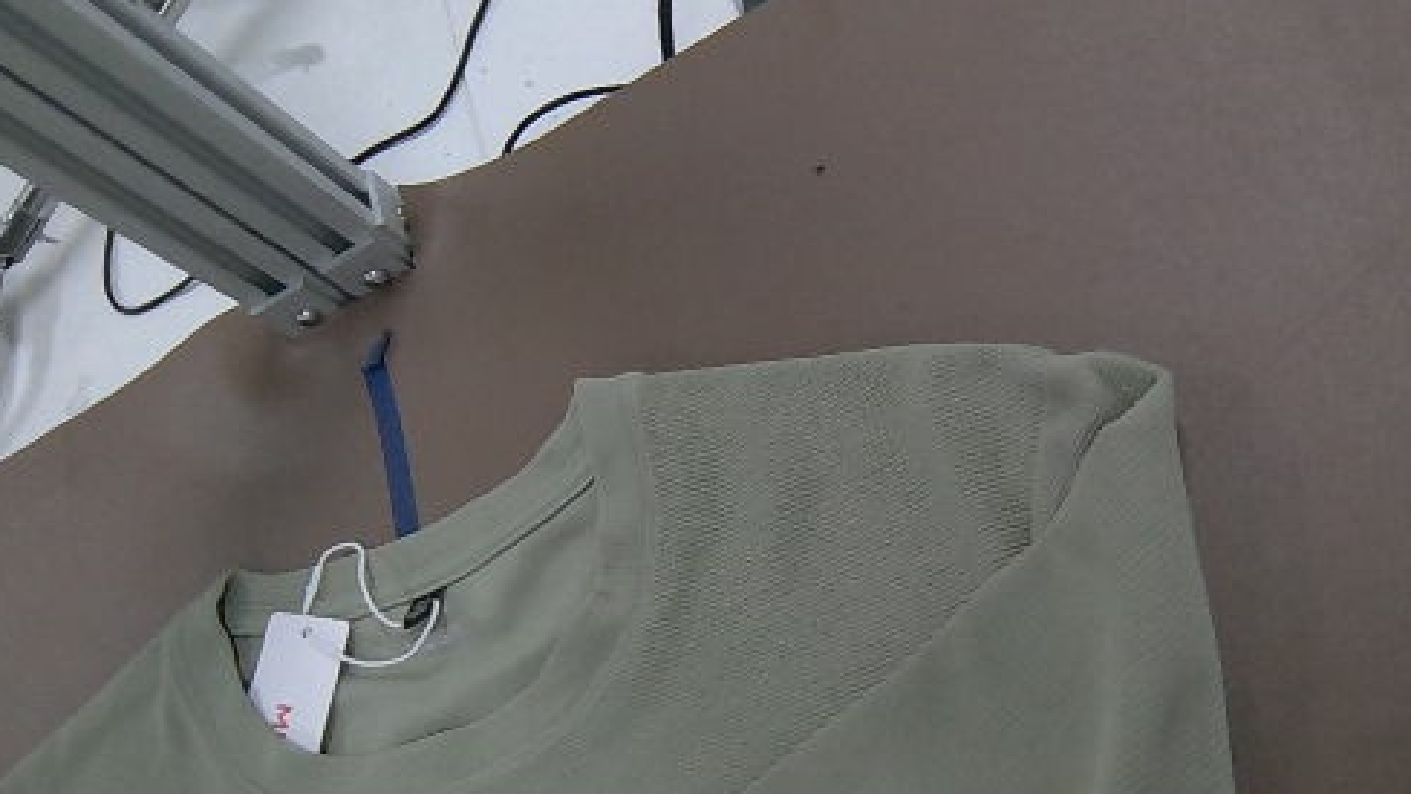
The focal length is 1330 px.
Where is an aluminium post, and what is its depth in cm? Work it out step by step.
Location: (174, 134)
Edges: (78, 209), (199, 47)
Size in pixels = sqrt((199 - 78)^2 + (209 - 47)^2) = 202 px
Real size ≈ 6.8 cm
Depth = focal length * real size / size in pixels = 1330 * 6.8 / 202 = 44.8 cm
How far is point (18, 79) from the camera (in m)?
0.386
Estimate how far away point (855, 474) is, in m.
0.416
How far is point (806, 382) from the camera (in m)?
0.432
